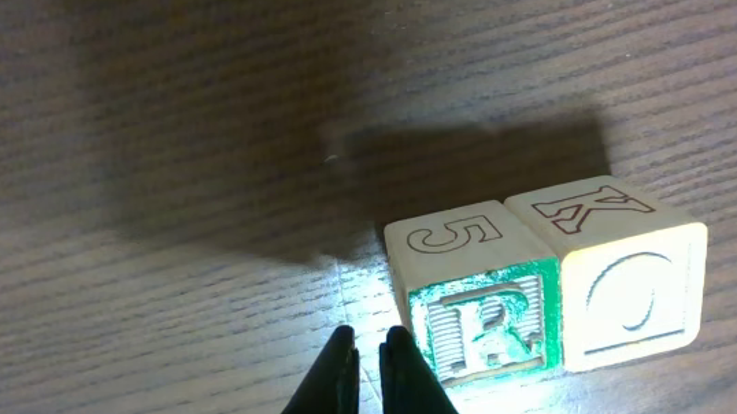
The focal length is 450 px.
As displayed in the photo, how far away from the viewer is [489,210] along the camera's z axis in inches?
4.14

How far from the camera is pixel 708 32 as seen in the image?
101mm

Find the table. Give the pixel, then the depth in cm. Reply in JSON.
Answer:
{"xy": [130, 152], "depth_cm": 9.8}

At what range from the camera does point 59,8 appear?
86mm

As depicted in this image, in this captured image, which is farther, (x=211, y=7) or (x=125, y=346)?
(x=125, y=346)

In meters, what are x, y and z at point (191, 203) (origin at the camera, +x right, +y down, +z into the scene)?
(-0.042, -0.001, 0.104)

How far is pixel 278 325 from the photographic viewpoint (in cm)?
11.8

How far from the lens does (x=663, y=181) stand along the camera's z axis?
11.5 cm

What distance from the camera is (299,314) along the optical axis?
0.118 meters

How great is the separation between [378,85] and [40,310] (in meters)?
0.100

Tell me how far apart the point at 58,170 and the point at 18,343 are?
0.049 meters

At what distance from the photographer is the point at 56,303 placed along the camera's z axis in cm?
11.0

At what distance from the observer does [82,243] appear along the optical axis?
0.105 meters

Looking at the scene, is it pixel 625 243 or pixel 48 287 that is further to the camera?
pixel 48 287

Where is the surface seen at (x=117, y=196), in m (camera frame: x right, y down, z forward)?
(-0.058, -0.002, 0.101)

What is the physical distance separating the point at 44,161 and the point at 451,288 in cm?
9.2

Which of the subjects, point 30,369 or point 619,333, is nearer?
point 619,333
